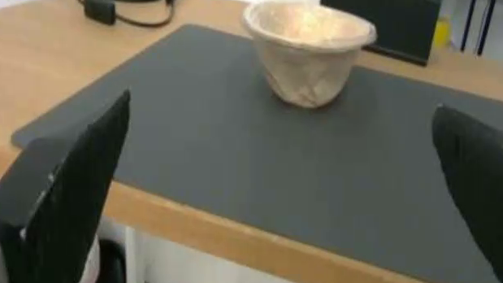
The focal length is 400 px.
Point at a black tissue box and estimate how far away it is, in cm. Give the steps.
Position in the image: (402, 9)
Edge pixels: (320, 0), (435, 27)
Size in the image = √((435 − 320)² + (27 − 0)²) = 118 px
Actual size ≈ 19.5 cm
Depth = focal length × actual size / size in the image = 400 × 19.5 / 118 = 66.1 cm
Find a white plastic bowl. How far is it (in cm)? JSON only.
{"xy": [302, 62], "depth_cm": 40.0}
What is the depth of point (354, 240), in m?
0.287
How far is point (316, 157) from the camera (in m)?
0.372
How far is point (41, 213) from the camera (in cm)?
8.2
